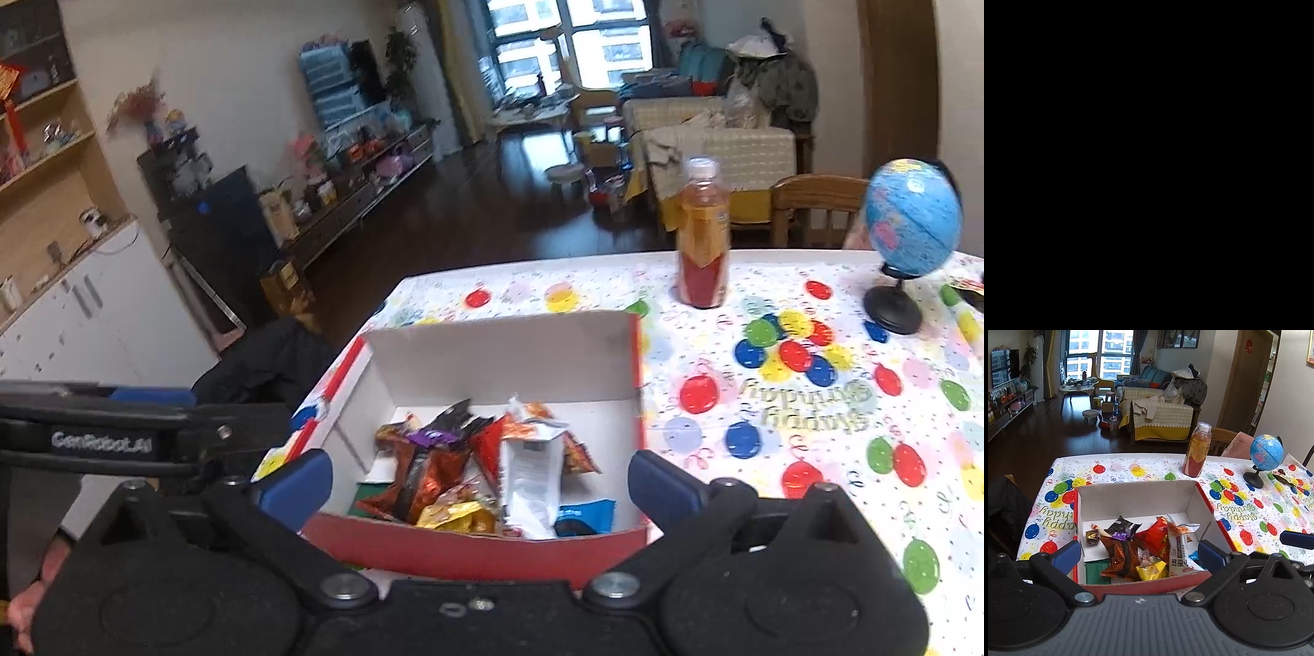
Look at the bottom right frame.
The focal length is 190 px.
quick check: the black foil packet @ [1124, 528] or the brown crinkled foil bag @ [1121, 559] closer to cam? Tell me briefly. -> Closer: the brown crinkled foil bag
Nearer to camera: the red pouch @ [1155, 539], or the balloon-print tablecloth @ [1116, 467]? Tell me briefly. -> That's the red pouch.
Is the tall white sachet @ [1178, 553] at less than 60 centimeters from the camera? -> yes
What's the as-the-crow-flies distance from the point at [1123, 589] to the point at [1131, 367], in centimeters? Tell me briefly. -> About 498.3 centimeters apart.
What's the range from the camera to the black stand @ [1253, 479], in centimeters? Tell me briefly. -> Roughly 67.9 centimeters from the viewpoint.
Could you work out the distance between the balloon-print tablecloth @ [1116, 467] and the brown crinkled foil bag @ [1121, 559], in centimeters? Tell me briefly. -> It comes to 37.2 centimeters.
The orange drink bottle @ [1197, 450] — depth, in centimeters? Tell me briefly. -> It's about 57.9 centimeters away.
